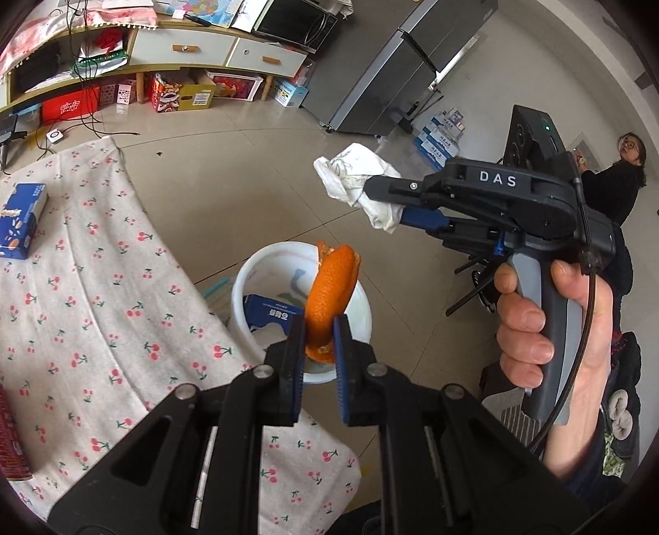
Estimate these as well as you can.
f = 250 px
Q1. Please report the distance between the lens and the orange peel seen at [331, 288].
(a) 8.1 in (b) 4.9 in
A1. b

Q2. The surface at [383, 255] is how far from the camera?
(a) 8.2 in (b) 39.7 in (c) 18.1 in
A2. b

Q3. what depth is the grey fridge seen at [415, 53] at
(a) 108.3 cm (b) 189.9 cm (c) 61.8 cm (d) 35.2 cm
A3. a

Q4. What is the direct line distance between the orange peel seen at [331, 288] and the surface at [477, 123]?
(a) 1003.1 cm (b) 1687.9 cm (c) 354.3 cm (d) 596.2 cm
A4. c

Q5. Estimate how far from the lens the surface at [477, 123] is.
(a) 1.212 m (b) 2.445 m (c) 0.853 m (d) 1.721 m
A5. b

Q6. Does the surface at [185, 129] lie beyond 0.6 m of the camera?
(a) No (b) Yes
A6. b

